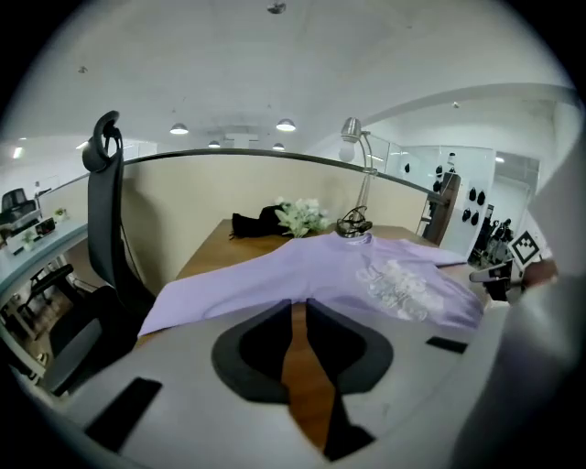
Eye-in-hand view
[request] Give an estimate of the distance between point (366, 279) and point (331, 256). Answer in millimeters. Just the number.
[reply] 98
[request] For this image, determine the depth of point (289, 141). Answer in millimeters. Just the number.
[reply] 4273
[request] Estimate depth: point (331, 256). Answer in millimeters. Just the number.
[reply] 326
